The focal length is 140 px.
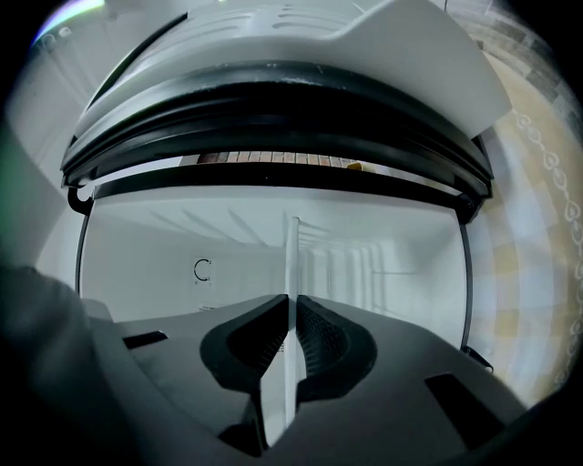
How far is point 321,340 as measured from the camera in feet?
0.23

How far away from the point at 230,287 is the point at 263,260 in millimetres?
91

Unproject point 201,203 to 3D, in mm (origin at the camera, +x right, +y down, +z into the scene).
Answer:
(-67, -20, 90)

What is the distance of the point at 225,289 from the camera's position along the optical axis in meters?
0.26

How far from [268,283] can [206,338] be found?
237mm

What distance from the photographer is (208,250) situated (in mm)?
264

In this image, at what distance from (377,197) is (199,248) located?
0.32 m

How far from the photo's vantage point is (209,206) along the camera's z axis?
0.09m

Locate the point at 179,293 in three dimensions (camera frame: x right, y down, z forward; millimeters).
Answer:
(-247, 137, 236)

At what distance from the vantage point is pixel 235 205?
0.10 m

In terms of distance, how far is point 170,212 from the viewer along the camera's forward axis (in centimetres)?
10.0

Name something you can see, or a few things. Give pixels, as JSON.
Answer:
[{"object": "shelf", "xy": [293, 254]}, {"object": "fridge", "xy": [182, 246]}]

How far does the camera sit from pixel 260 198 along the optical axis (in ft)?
0.29

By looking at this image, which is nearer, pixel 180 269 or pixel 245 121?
pixel 245 121

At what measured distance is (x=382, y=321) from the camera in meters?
0.06

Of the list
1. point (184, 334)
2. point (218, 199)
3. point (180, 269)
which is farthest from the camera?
point (180, 269)

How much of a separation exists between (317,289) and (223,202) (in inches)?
9.20
